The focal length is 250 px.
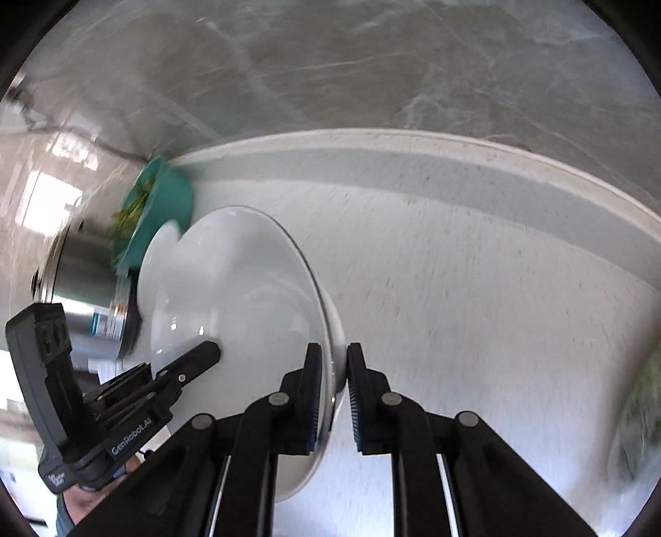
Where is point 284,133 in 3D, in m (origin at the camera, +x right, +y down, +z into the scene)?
(-0.045, -0.152, 0.218)

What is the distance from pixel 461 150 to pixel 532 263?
0.294 ft

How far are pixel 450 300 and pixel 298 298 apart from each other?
0.095 metres

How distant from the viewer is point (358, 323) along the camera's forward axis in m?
0.172

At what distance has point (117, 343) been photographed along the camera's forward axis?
300 mm

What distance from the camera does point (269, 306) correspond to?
0.164 metres

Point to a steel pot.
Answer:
(82,285)

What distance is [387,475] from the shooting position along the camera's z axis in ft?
0.444

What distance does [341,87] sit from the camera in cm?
14.2

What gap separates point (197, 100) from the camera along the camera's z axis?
199 mm

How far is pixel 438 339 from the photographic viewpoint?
5.68 inches

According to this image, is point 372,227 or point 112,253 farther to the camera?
point 112,253

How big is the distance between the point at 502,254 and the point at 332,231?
5.08 inches

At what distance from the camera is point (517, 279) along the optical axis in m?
0.127

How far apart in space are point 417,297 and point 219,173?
306 mm

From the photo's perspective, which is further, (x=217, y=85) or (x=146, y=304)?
(x=146, y=304)

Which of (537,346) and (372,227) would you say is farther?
(372,227)

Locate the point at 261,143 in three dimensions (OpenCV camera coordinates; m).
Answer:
(-0.074, -0.155, 0.237)
